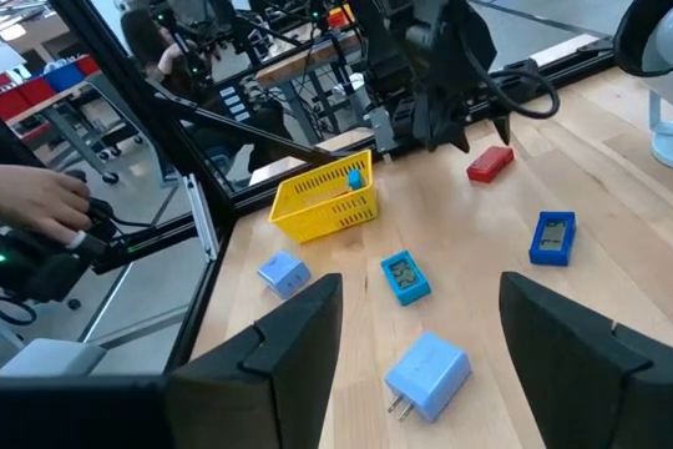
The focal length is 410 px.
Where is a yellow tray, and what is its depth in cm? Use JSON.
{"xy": [318, 207], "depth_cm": 53.8}
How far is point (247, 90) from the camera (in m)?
1.96
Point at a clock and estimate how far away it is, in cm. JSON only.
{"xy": [406, 280], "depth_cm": 42.9}
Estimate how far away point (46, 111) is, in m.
3.77
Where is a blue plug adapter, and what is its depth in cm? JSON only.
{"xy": [426, 378], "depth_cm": 31.3}
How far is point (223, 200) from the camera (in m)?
0.71
